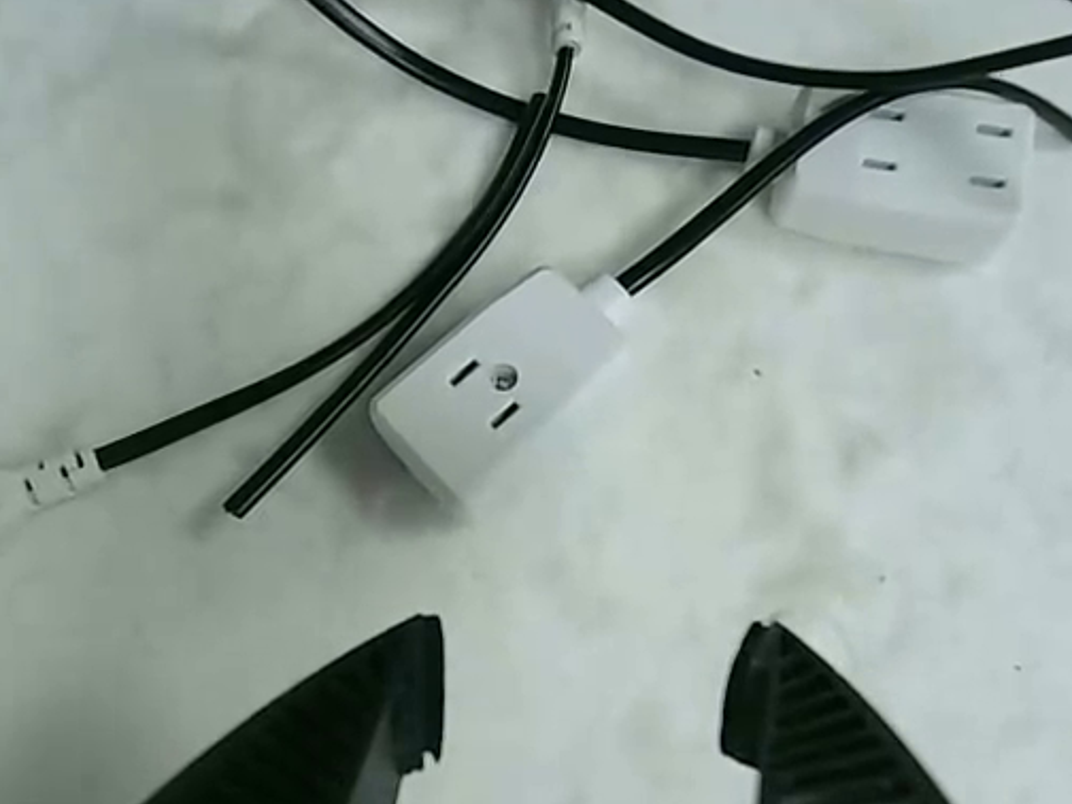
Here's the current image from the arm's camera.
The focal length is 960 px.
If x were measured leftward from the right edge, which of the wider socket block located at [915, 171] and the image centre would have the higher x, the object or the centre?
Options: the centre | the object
the centre

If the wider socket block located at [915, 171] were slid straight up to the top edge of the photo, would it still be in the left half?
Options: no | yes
no

